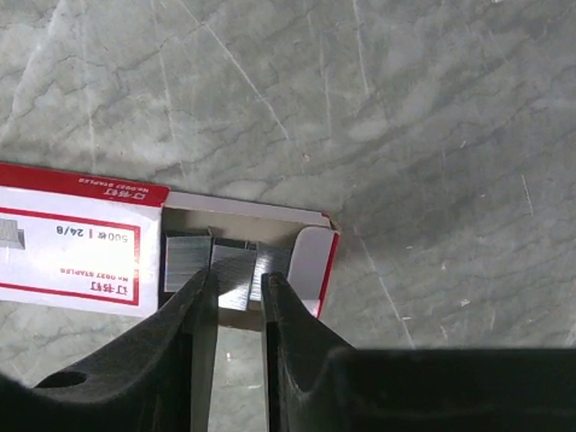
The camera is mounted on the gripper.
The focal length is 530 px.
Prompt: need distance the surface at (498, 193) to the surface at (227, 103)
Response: They're about 7.7 centimetres apart.

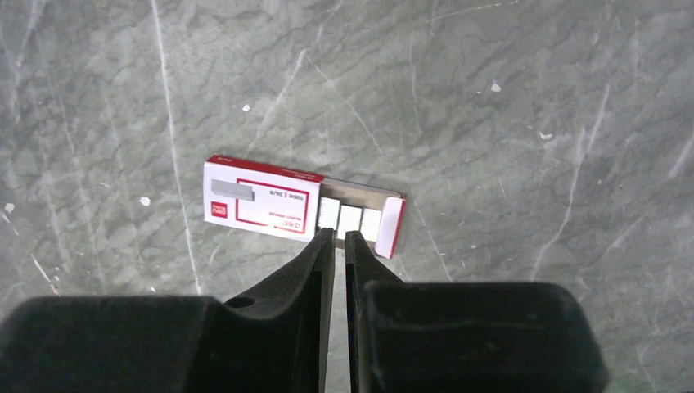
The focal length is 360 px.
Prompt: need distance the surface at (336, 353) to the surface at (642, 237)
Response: They're about 19.7 centimetres apart.

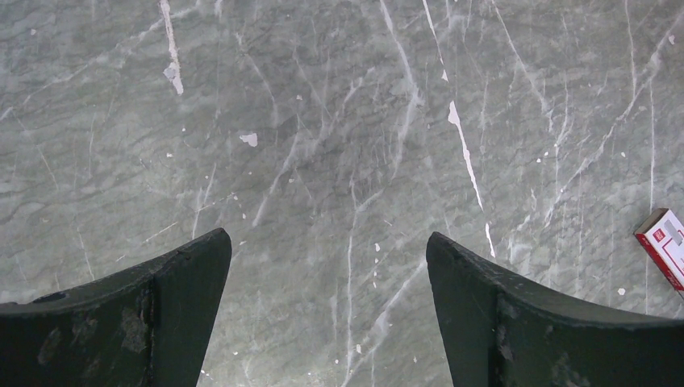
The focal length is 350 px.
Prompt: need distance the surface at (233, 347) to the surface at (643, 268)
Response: They're about 37.8 centimetres apart.

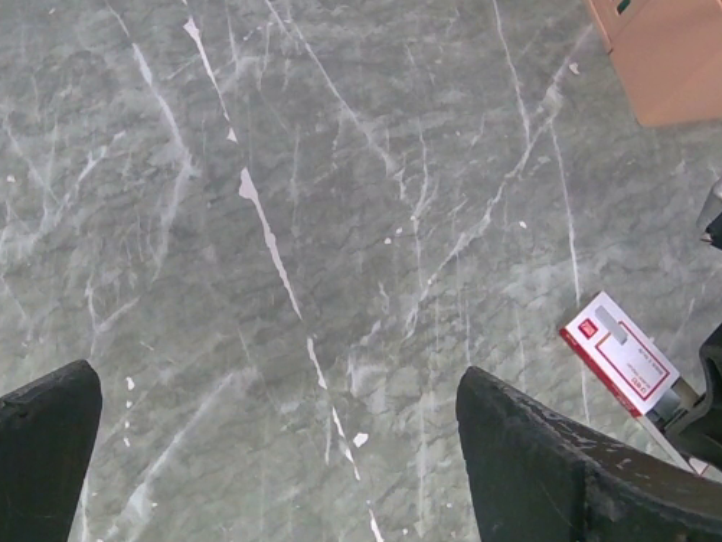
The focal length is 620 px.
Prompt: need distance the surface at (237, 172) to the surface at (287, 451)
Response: They're about 17.0 centimetres apart.

